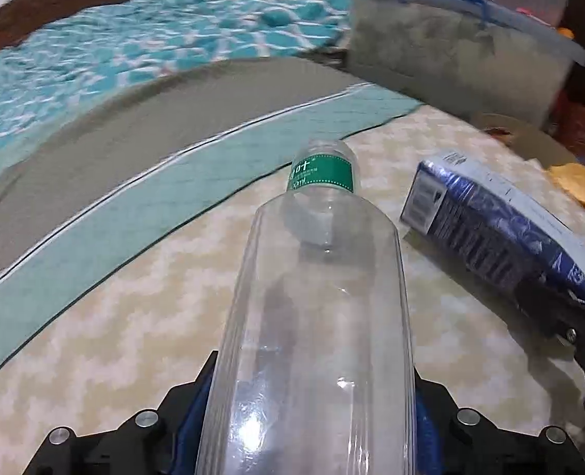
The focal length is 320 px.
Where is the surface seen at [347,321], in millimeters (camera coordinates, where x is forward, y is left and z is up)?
(89, -16, -24)

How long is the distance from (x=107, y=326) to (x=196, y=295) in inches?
2.17

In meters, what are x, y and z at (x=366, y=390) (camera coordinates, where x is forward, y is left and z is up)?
(0.074, -0.019, -0.040)

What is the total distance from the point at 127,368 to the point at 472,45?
583mm

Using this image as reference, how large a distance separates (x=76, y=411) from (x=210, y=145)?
9.15 inches

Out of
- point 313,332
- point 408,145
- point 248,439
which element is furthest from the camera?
point 408,145

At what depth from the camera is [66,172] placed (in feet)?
0.88

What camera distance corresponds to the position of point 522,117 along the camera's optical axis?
40.6cm

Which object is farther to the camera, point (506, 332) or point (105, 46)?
point (105, 46)

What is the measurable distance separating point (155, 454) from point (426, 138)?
1.046ft

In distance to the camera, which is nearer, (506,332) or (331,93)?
(506,332)

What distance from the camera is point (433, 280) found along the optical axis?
169 mm

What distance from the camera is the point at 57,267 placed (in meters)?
0.18

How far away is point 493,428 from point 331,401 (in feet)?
0.15

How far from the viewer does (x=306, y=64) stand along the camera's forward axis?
0.45 m

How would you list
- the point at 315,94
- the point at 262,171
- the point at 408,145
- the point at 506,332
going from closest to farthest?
the point at 506,332
the point at 262,171
the point at 408,145
the point at 315,94

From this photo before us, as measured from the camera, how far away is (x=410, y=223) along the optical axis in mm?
172

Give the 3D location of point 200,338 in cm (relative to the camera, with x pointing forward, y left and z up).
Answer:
(14.5, 4.6, -4.8)

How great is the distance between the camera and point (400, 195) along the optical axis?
0.22m

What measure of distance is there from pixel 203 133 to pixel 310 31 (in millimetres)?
482

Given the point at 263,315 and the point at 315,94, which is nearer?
the point at 263,315

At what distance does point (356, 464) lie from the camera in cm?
6.0

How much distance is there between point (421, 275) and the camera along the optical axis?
0.17 metres
